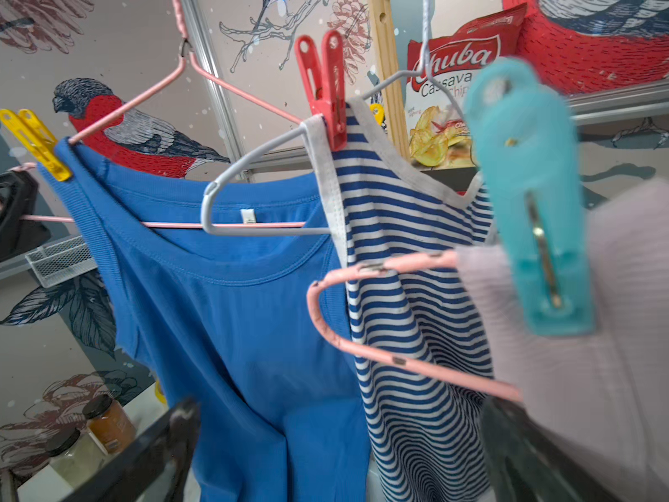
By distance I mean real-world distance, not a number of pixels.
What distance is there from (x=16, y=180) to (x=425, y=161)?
1.532 ft

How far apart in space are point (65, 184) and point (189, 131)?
64.6cm

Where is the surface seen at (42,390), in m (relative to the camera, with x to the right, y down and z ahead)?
(-0.632, 0.282, 0.619)

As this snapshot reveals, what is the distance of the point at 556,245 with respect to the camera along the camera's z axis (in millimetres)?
60

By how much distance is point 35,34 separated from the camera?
0.560 m

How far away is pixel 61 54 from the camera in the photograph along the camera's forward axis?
591 mm

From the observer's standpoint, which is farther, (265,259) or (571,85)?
(571,85)

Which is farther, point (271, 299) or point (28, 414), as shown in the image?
point (28, 414)

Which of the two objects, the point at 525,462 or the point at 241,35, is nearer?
the point at 525,462

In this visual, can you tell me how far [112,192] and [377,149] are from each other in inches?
9.18

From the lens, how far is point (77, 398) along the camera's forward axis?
26.15 inches

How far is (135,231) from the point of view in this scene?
0.826 feet

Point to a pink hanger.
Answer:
(137, 98)

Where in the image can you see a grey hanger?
[205, 208]

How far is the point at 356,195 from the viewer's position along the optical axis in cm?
16.7

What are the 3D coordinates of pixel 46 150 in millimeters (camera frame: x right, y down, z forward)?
(-231, -75, 226)

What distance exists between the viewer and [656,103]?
1.147ft

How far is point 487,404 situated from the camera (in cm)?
8.8

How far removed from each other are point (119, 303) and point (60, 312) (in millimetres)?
524
